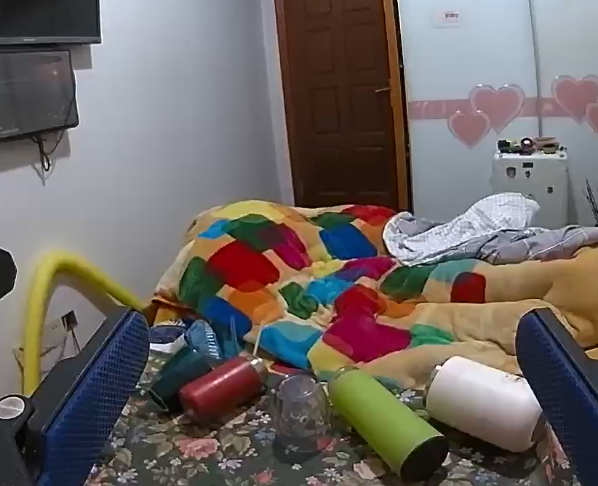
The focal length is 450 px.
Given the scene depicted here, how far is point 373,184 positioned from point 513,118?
47.48 inches

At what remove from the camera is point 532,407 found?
41.2 cm

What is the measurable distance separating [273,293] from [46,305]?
38.41 inches

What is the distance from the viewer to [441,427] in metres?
0.515

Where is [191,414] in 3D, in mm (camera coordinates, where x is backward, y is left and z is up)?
(-575, 148, -237)

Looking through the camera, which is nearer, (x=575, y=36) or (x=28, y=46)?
(x=28, y=46)

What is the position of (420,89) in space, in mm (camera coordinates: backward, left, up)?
(-2206, -638, 797)

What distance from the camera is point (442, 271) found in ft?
3.346

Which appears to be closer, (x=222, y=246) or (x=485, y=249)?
(x=485, y=249)

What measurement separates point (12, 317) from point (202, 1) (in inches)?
77.06

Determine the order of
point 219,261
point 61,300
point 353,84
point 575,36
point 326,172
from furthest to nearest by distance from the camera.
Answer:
point 326,172 → point 353,84 → point 575,36 → point 61,300 → point 219,261

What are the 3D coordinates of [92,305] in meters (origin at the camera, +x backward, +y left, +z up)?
(-1.705, 0.844, -0.275)

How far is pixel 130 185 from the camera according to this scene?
6.244ft

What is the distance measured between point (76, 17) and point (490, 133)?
2.012m

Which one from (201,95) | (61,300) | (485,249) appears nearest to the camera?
(485,249)

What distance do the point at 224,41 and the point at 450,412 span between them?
2598 millimetres

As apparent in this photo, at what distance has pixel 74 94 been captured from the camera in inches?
57.11

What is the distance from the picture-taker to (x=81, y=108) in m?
1.594

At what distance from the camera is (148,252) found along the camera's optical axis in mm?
2028

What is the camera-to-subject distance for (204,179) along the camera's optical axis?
2.453m

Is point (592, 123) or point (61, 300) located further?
point (592, 123)

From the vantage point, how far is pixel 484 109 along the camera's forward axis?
6.915 feet

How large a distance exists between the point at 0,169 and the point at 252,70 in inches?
78.74
